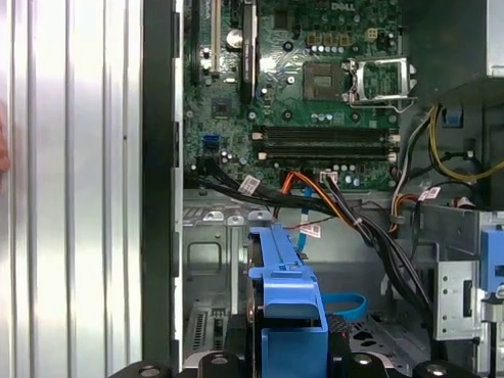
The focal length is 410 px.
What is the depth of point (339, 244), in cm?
46.6
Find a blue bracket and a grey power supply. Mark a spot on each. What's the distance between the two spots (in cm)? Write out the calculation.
Blue bracket: pixel (294, 348), depth ~ 12.4 cm
Grey power supply: pixel (495, 9), depth ~ 31.2 cm
Offset in the image plane ~ 25.2 cm
Depth offset = 31.2 - 12.4 = 18.8 cm
Total distance = sqrt(offset in the image plane**2 + depth offset**2) = sqrt(25.2**2 + 18.8**2) = 31.4 cm
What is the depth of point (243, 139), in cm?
43.5
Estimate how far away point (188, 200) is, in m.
0.438
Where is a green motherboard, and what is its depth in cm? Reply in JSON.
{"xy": [281, 124], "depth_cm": 43.9}
